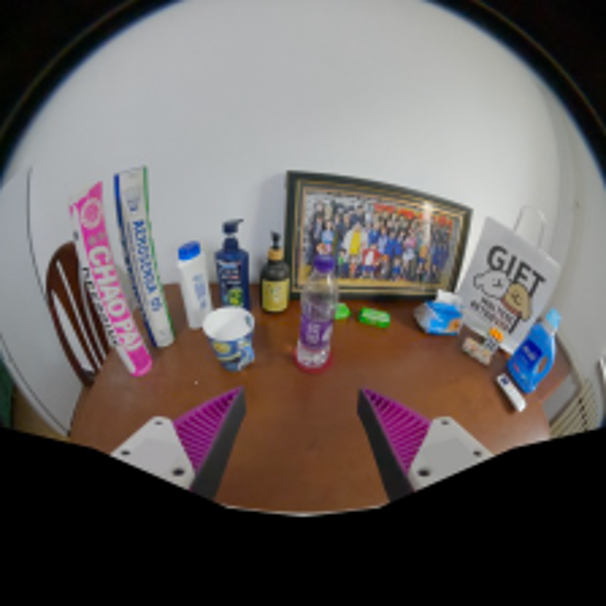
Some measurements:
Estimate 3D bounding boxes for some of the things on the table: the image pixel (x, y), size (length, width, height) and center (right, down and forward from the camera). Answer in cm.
1. white paper cup: [228, 331]; [9.3, 8.9, 10.9]; [-14.2, 7.9, 43.9] cm

